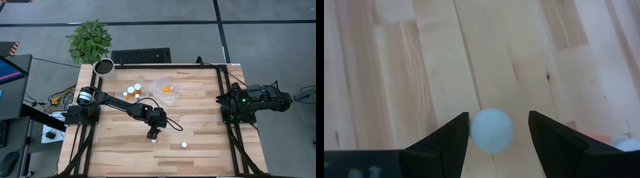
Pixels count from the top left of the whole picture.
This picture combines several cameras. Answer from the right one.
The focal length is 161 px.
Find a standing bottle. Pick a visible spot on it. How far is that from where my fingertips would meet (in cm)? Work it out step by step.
Where the fingertips would meet: pixel (498, 118), depth ≈ 11.0 cm
Standing bottle: pixel (491, 129), depth ≈ 9.5 cm
Ahead = object depth - fingertip depth = 9.5 - 11.0 = -1.5 cm
Right of the fingertips ≈ -0.5 cm
Down from the fingertips ≈ 0.4 cm
Straight-line distance = √(ahead² + right² + down²) = √((-1.5)² + (-0.5)² + 0.4²) = 1.6 cm
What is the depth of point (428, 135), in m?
0.15
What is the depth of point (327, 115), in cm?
15.3
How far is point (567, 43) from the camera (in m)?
0.17
